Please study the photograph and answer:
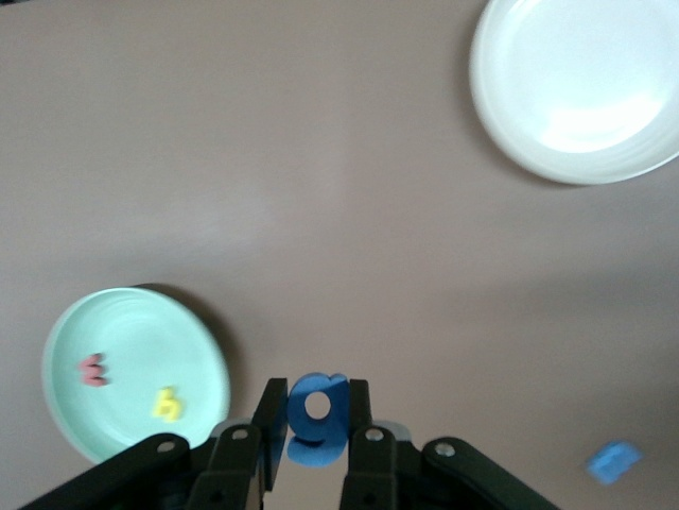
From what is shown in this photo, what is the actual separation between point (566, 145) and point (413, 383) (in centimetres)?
25.5

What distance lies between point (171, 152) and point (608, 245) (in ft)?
1.38

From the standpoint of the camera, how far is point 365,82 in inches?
14.85

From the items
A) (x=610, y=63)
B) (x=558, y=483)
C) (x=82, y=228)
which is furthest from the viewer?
(x=82, y=228)

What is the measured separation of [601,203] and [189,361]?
421 mm

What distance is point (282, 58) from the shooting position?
0.39 m

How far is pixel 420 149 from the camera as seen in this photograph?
1.235ft

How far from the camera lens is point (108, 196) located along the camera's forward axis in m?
0.42

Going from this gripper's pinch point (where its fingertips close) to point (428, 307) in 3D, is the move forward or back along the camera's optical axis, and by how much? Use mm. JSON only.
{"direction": "forward", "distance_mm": 226}

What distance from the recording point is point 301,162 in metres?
0.39

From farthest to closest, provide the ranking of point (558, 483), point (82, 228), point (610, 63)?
point (82, 228), point (558, 483), point (610, 63)

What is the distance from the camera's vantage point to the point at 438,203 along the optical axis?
0.38 metres

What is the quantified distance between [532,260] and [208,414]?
350 mm

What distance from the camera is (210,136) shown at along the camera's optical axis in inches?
15.84

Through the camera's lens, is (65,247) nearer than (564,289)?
No

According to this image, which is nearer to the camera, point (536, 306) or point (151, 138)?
point (536, 306)

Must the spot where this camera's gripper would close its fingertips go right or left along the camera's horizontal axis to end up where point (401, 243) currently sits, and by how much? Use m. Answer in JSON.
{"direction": "right", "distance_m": 0.066}

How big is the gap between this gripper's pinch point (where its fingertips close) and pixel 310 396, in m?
0.05

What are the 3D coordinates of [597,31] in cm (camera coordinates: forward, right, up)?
(33.9, 21.2, 19.0)

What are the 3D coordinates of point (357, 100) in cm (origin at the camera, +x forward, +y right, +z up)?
(38.0, 1.3, 14.7)

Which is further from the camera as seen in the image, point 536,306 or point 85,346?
point 85,346

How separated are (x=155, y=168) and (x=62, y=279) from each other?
16.5cm

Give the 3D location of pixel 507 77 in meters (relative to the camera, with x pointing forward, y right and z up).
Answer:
(0.351, 0.142, 0.157)

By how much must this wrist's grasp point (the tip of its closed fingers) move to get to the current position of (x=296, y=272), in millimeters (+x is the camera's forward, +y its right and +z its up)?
(240, -35, 50)

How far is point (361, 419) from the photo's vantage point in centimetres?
13.0

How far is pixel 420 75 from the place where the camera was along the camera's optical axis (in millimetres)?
370

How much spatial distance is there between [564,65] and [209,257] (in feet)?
1.21
